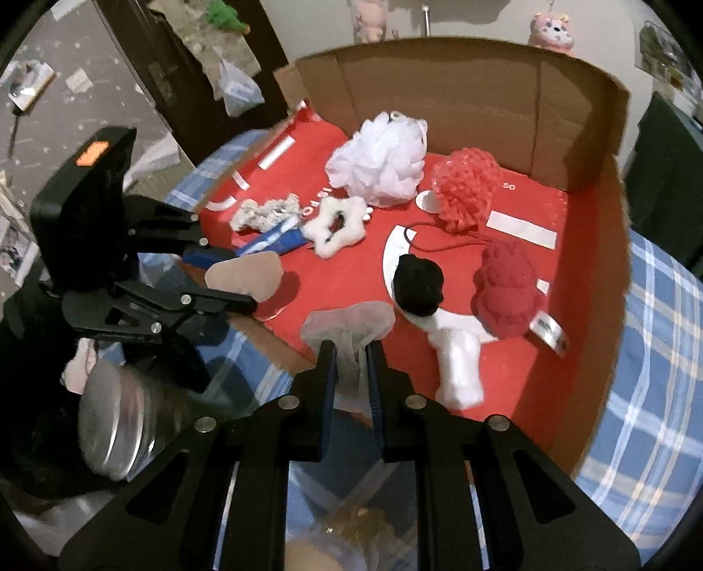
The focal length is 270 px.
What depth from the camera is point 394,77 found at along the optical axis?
21.8 centimetres

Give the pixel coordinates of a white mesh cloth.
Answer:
[349, 325]

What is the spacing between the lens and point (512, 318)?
5.45 inches

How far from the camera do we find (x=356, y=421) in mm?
156

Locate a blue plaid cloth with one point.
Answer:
(659, 308)

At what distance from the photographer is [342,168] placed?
22.9cm

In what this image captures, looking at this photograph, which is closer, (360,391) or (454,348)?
(360,391)

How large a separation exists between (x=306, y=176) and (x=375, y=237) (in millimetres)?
138

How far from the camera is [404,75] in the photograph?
0.210 metres

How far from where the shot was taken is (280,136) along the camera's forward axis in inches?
11.68

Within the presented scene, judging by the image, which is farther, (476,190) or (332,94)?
(332,94)

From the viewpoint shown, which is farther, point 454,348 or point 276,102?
point 276,102

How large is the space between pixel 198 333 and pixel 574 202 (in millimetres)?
390

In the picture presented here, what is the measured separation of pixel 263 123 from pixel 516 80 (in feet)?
4.978

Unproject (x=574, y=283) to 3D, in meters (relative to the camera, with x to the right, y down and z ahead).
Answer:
(0.162, 0.002, 0.145)

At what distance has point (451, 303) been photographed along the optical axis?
18.1 centimetres

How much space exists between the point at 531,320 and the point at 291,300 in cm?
17.9

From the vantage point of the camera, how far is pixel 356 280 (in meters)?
0.214

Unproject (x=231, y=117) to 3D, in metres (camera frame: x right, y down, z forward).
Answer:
(-0.619, -0.855, 1.146)
